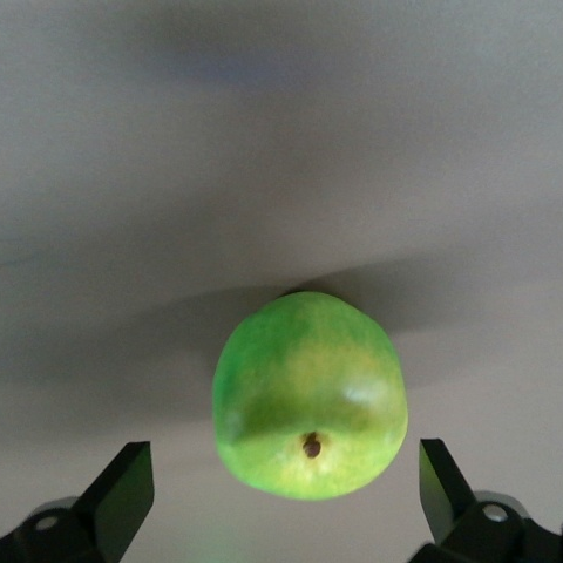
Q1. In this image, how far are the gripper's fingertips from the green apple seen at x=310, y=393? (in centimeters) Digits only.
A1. 2.3

